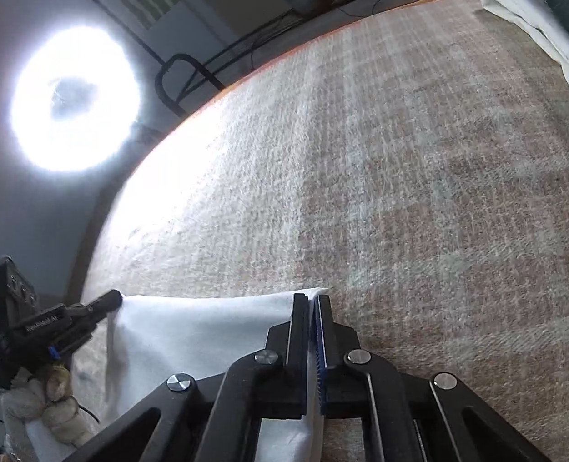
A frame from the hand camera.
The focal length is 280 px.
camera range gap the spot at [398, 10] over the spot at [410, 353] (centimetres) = 12.7
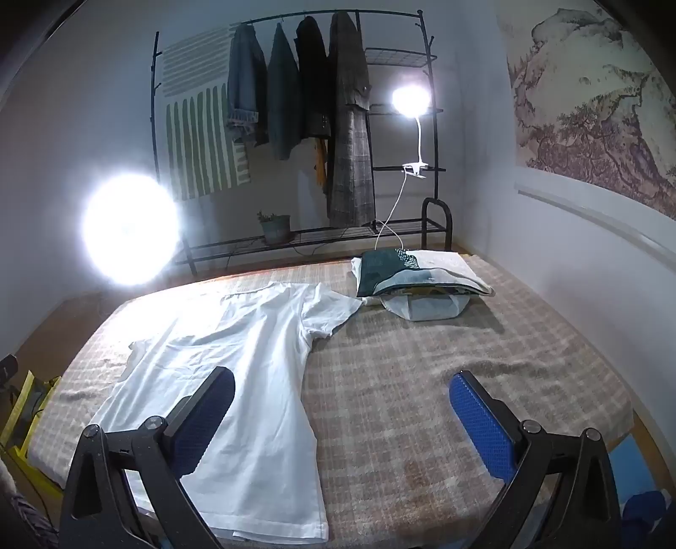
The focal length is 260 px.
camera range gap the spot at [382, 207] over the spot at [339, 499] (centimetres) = 144.2
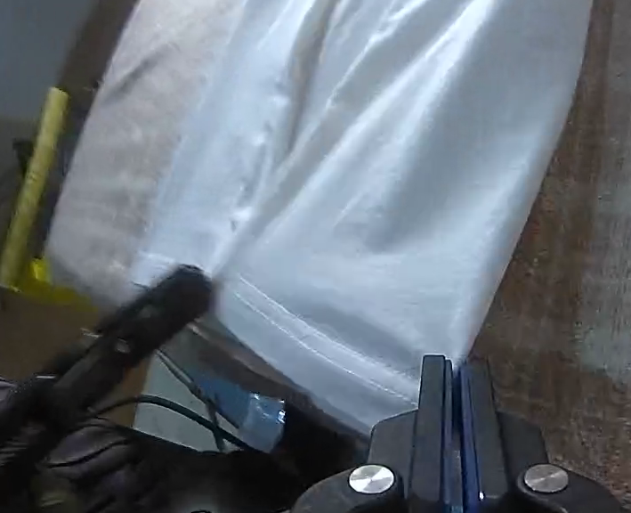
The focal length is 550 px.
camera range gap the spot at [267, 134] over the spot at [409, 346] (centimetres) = 10.4
